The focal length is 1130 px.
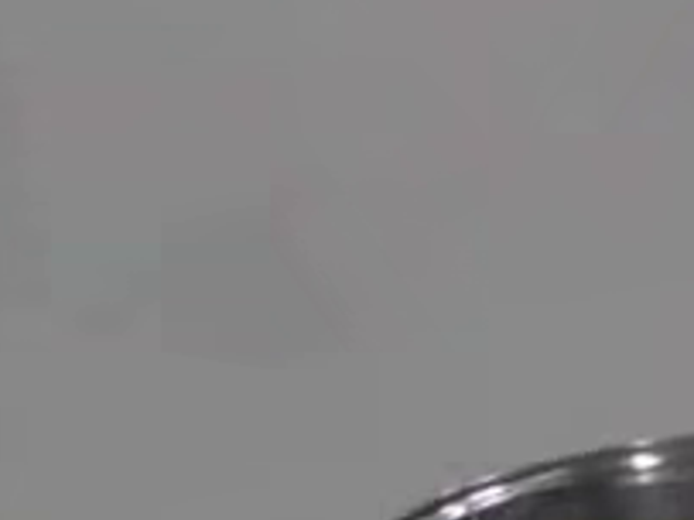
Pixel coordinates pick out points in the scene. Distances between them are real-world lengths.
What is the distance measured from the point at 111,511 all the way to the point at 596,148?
0.371m

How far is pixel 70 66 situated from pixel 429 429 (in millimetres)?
314

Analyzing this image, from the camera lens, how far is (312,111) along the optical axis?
694mm

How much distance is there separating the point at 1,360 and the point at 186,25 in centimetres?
22.5

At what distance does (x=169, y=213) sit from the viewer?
668 mm

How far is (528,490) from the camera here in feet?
1.636

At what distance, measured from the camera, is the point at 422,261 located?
722mm

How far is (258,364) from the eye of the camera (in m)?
0.692

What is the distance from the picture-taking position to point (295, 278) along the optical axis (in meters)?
0.697

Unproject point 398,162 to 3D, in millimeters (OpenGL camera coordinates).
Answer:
(27, 58, -713)

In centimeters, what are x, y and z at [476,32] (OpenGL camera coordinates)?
(7.2, 13.5, -72.4)

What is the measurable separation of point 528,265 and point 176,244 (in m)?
0.221

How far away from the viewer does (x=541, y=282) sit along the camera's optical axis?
748 millimetres

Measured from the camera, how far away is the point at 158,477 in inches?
26.60

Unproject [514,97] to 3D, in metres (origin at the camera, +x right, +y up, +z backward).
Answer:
(0.095, 0.097, -0.735)

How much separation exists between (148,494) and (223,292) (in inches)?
5.16

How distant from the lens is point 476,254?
2.407ft
